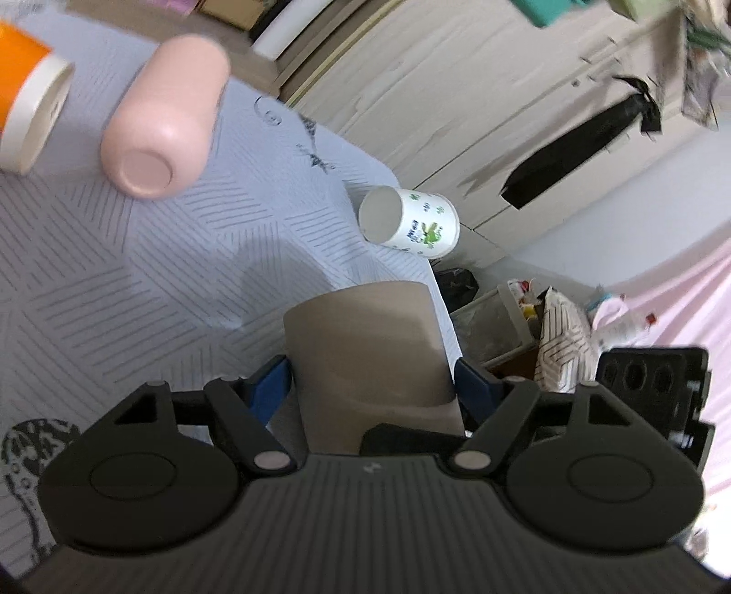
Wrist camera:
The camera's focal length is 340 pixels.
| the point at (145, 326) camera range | 12.7 cm |
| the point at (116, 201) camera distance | 13.8 cm |
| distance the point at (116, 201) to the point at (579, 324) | 82.0 cm |
